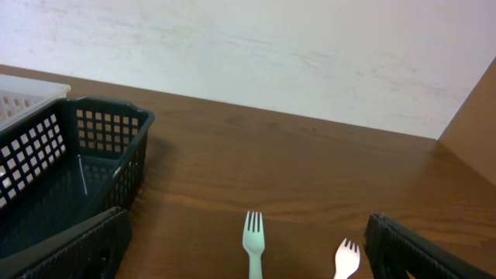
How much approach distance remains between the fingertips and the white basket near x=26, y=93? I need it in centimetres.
25.6 centimetres

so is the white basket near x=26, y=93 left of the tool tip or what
Yes

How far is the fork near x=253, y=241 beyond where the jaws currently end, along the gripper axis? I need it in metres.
0.141 metres

